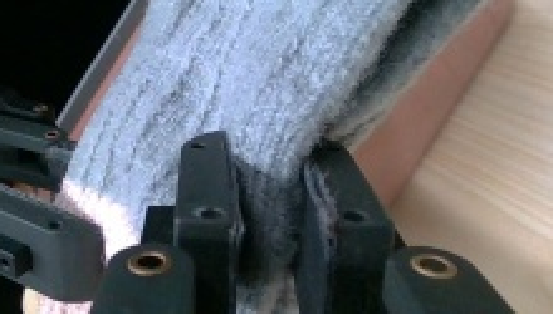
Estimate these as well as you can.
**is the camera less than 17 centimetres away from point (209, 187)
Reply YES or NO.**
YES

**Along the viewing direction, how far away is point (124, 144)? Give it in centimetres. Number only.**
13.9

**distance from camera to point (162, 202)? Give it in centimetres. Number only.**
13.4

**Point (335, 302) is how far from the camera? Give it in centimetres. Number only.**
7.6

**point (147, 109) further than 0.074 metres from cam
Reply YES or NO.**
YES

